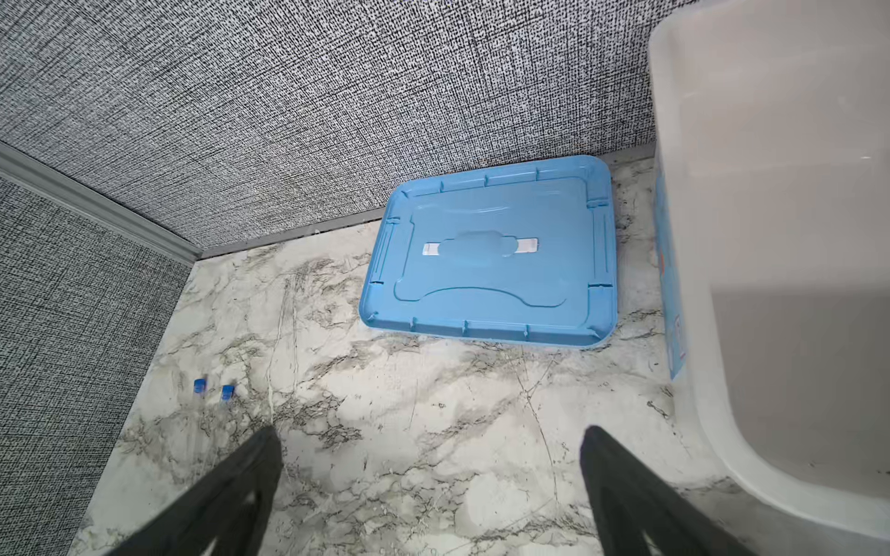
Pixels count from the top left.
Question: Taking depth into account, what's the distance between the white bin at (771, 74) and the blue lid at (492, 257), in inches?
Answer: About 11.7 inches.

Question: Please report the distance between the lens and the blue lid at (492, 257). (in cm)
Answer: About 41.9 centimeters.

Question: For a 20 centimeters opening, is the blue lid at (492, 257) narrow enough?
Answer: No.

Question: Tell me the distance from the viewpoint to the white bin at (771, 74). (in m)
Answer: About 0.268 meters.

